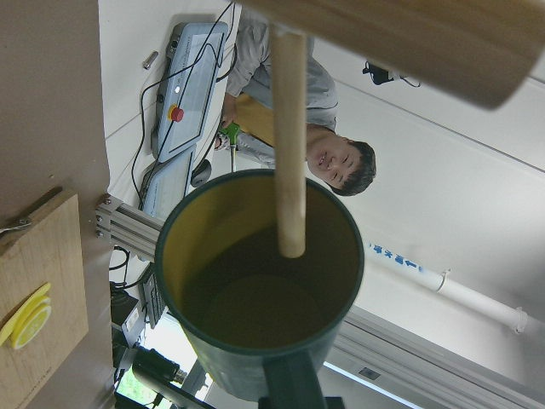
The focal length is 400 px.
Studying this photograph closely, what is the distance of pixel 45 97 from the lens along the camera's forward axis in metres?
0.365

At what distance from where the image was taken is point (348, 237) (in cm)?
16.5

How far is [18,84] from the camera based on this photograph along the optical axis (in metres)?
0.330

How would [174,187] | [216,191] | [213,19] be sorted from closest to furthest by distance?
[216,191] → [213,19] → [174,187]

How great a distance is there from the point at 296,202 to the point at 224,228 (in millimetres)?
64

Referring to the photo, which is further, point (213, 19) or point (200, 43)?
point (213, 19)

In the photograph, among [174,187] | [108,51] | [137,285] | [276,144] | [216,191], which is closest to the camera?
[276,144]

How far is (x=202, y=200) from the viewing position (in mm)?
172

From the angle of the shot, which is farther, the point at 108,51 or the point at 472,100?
the point at 108,51

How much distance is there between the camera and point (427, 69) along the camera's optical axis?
9.0cm

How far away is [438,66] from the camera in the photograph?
0.290 feet

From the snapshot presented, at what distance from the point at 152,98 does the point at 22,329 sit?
0.493 m

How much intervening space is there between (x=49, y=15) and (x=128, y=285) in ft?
2.866

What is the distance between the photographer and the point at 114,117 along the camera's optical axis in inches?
27.05

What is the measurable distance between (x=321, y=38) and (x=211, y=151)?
49.46 inches

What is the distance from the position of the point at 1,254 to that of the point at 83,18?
237 mm

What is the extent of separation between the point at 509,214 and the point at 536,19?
106.69 inches

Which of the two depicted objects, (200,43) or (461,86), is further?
(200,43)

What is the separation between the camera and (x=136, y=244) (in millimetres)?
554

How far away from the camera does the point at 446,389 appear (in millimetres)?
510

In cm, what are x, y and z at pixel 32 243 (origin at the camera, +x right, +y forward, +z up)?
(-25.3, 41.6, -3.8)

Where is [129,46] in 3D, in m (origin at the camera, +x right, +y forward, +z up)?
(-0.230, 0.637, 0.258)

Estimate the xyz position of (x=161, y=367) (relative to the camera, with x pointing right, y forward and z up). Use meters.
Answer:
(-0.374, 1.327, -0.539)
